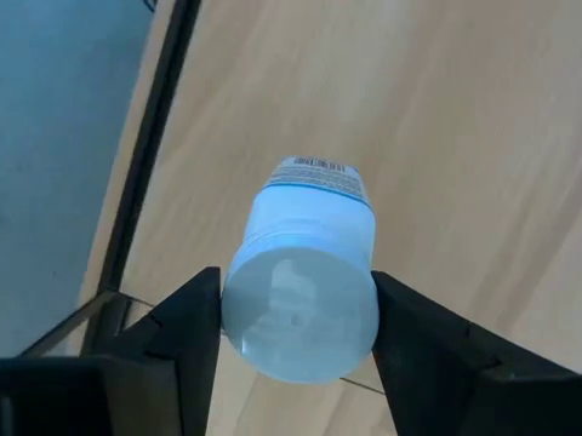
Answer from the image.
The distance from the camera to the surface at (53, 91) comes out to 1094 mm.
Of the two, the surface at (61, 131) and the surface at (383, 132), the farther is the surface at (61, 131).
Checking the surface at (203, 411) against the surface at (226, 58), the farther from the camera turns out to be the surface at (226, 58).
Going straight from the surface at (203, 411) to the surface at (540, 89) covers 203 mm.
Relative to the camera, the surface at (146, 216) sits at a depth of 209 mm.
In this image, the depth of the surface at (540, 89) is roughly 189 mm.
